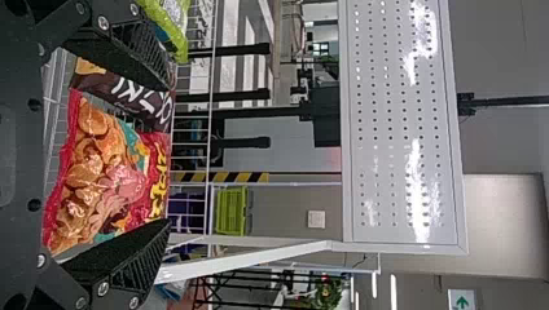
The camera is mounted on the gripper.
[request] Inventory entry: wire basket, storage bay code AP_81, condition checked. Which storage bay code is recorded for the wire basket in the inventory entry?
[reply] AP_81
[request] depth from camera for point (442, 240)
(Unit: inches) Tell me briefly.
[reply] 17.3 in from the camera.
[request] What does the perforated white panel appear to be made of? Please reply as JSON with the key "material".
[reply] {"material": "metal"}
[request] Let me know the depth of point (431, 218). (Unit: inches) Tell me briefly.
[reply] Depth: 17.6 in.
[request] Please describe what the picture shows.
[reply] A view turned on its side shows black gripper jaws near colourful snack packaging and a wire basket, with a white perforated panel, black bars and a grey interior beyond.
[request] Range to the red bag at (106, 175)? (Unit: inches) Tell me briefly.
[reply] Looks like 12.5 in.
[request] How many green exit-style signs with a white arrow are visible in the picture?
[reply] One
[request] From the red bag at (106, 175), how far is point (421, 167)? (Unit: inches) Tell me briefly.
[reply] 17.9 in or so.
